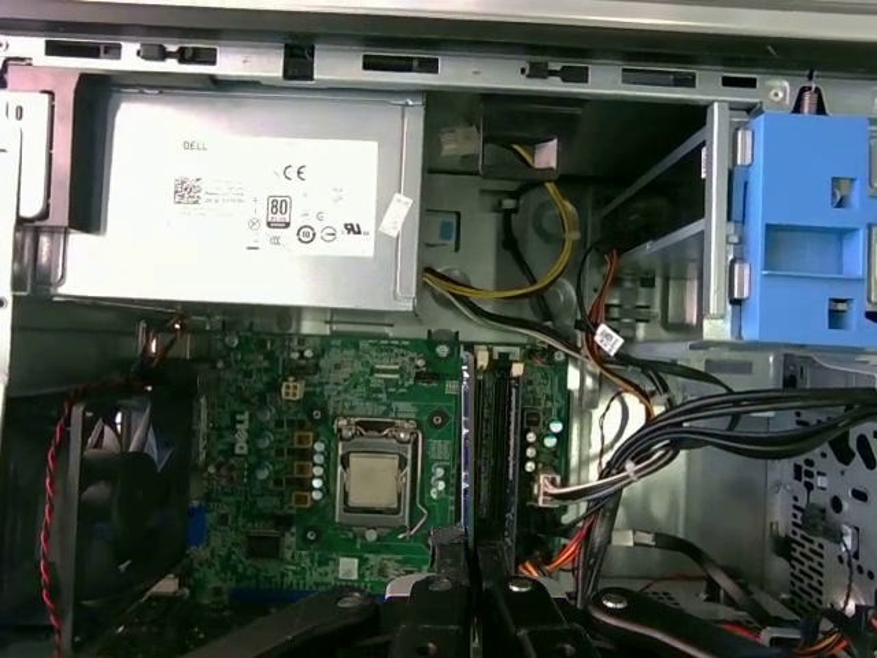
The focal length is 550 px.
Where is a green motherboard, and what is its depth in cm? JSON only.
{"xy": [274, 411], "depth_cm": 33.6}
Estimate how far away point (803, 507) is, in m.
0.34
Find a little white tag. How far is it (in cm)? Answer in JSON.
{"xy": [396, 215], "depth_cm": 19.9}
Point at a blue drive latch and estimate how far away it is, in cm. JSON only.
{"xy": [809, 226], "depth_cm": 18.7}
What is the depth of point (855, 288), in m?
0.19
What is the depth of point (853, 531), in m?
0.29
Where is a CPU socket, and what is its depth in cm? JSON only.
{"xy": [373, 487], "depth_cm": 33.0}
